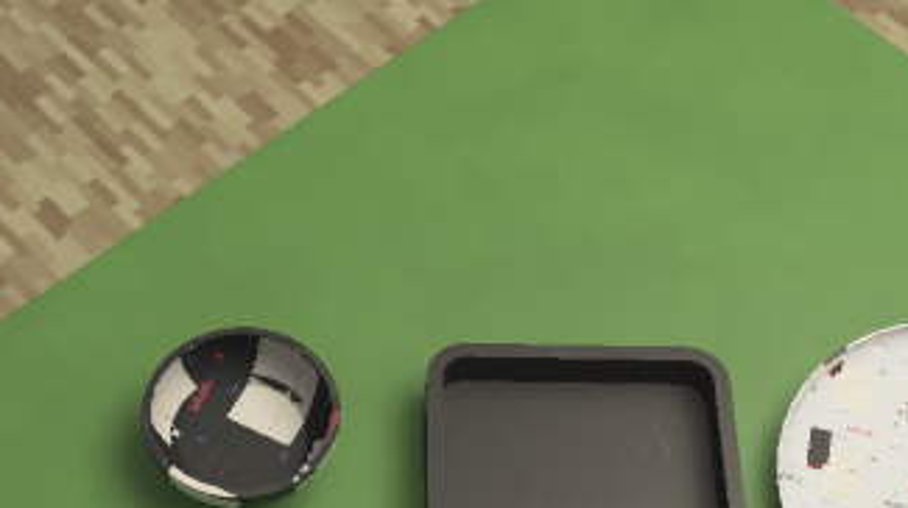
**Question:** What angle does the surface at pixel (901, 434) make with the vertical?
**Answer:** approximately 90 deg

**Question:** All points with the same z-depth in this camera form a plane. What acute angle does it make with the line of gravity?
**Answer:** approximately 53 deg

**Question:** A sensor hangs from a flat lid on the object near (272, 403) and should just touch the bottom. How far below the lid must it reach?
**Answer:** approximately 1.2 inches

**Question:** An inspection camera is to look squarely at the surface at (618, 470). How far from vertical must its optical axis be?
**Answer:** approximately 0 deg

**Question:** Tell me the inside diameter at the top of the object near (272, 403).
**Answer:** approximately 3.8 inches

